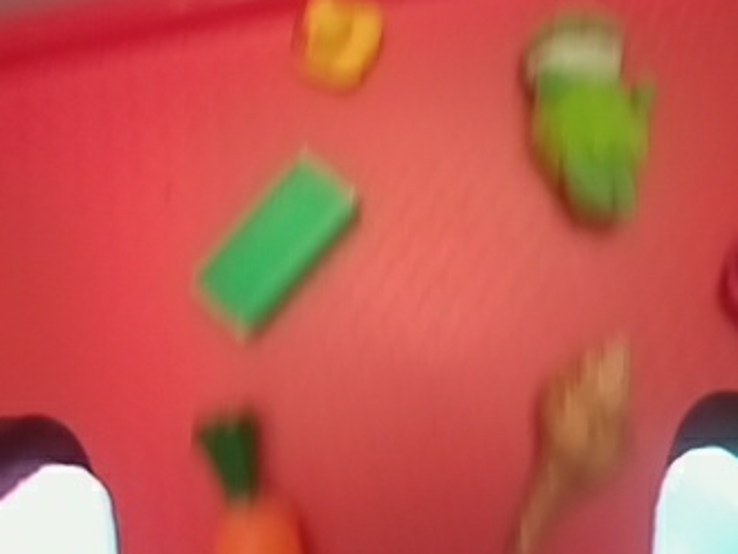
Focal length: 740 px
How far is the surface at (575, 445) from where the picture was taken?

236 mm.

Can you estimate how far the surface at (261, 50) is from the surface at (575, 445)?

173 mm.

What is the Euclidean distance between the surface at (561, 57) and the surface at (526, 254)?

68 mm.

Can you tell how far the surface at (485, 346) is from the camera?

254 mm.

Give me the direct distance from the surface at (485, 346) to the surface at (171, 315).

108 mm.

Could you estimate how far the surface at (261, 50) is from the camera?

266 mm.

What is the distance between the camera and the surface at (561, 57)?

241 mm.

